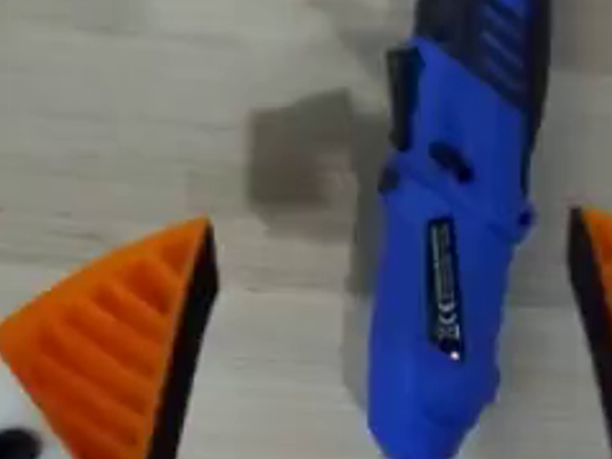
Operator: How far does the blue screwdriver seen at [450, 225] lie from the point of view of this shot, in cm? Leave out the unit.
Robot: 30.5
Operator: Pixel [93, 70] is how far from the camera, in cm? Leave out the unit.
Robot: 34.2
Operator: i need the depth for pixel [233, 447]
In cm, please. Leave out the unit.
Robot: 37.7
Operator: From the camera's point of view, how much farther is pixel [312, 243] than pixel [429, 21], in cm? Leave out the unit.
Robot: 5.3
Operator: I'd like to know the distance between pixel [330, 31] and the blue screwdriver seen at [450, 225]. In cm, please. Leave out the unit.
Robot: 8.5
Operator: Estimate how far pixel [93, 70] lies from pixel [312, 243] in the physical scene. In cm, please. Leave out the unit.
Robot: 10.2
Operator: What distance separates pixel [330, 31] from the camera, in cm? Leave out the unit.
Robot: 33.4
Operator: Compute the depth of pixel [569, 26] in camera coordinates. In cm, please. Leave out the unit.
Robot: 32.8
